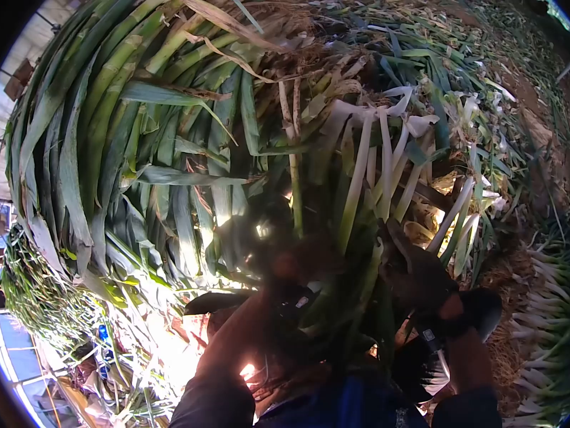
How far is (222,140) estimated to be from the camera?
402mm

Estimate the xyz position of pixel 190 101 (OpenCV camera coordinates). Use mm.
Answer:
(-159, -183, 300)

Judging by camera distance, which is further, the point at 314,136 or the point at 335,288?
the point at 314,136

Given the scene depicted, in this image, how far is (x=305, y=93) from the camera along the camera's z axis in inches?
20.78

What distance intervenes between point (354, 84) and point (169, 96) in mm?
477

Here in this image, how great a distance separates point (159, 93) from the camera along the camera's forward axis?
268mm

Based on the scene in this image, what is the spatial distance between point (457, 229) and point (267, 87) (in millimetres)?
619

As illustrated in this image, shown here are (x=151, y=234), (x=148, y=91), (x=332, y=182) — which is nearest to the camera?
(x=148, y=91)

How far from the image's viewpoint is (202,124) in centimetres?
40.0

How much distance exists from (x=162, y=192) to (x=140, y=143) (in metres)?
0.100

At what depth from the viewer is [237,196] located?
0.465m

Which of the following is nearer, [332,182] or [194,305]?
[194,305]

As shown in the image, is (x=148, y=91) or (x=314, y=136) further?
(x=314, y=136)

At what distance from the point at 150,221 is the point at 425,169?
0.695 m

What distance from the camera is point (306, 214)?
1.781ft

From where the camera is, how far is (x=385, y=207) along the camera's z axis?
433mm

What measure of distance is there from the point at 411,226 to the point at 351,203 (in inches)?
15.37

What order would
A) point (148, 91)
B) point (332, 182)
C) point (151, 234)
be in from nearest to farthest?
point (148, 91) < point (151, 234) < point (332, 182)

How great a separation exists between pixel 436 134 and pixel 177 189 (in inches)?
25.91

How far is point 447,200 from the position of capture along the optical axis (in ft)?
1.519

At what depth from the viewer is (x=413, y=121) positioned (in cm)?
43.8

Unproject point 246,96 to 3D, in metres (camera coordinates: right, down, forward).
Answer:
(-0.087, -0.256, 0.421)

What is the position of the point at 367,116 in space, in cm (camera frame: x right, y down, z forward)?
(20.5, -25.0, 48.6)
